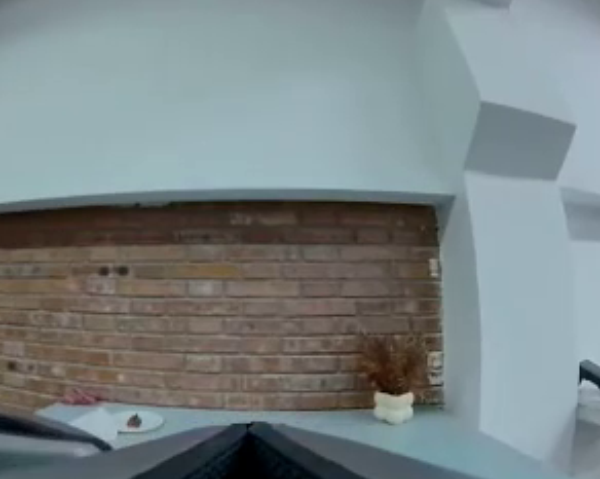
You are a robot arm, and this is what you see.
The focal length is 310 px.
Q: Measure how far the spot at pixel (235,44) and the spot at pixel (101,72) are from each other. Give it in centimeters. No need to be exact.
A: 50 centimeters.
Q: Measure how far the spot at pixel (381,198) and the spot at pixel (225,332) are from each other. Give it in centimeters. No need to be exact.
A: 64 centimeters.
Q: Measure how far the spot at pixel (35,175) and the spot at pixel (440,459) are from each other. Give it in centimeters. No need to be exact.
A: 140 centimeters.
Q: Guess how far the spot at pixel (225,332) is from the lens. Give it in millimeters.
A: 906 millimeters.
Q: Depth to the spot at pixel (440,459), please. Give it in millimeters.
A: 543 millimeters.
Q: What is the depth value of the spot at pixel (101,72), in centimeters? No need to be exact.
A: 94 centimeters.
